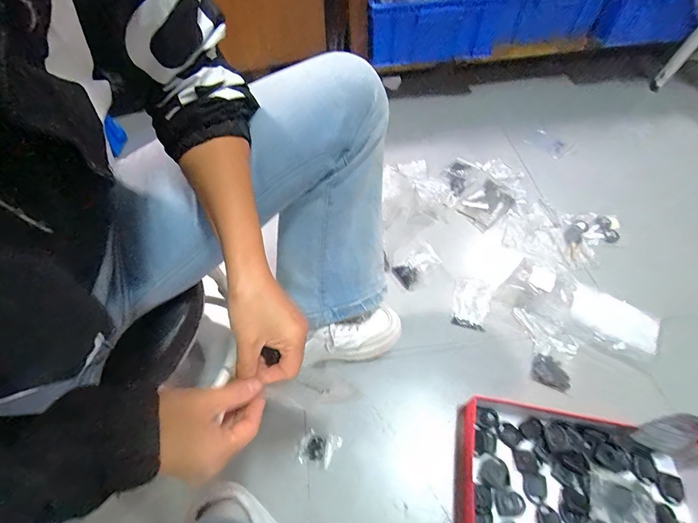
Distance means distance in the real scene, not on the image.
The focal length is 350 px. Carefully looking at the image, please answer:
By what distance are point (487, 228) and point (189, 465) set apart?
70.4cm

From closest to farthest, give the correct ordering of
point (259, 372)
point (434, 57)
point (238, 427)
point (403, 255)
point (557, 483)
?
point (238, 427) < point (259, 372) < point (557, 483) < point (403, 255) < point (434, 57)

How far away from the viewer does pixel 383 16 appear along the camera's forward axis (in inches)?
34.72

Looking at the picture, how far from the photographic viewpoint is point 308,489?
52.1 centimetres

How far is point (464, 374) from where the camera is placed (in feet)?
2.00

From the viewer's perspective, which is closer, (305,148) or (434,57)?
(305,148)

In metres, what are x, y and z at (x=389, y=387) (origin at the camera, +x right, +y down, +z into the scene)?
(0.071, 0.218, 0.601)

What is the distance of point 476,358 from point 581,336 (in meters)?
0.19

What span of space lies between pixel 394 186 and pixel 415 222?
94mm

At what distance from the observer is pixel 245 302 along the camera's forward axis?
29.3 centimetres

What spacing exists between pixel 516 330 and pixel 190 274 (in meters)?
0.56

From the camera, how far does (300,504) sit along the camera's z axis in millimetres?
510

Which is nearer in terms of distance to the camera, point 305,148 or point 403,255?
point 305,148

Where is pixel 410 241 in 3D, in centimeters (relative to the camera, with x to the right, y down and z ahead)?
(12.7, -4.2, 71.6)

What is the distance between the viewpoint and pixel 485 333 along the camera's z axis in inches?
25.00

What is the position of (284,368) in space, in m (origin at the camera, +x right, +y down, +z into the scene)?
(-0.058, 0.096, 0.311)

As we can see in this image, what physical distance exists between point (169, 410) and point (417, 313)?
19.56 inches

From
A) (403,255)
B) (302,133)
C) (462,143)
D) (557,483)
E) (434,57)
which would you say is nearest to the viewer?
(302,133)

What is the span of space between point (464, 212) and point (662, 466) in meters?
0.54

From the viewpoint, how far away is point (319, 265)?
0.47 m

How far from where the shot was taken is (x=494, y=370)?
604 mm

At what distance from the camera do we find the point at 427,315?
663 millimetres

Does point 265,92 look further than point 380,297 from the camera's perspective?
No
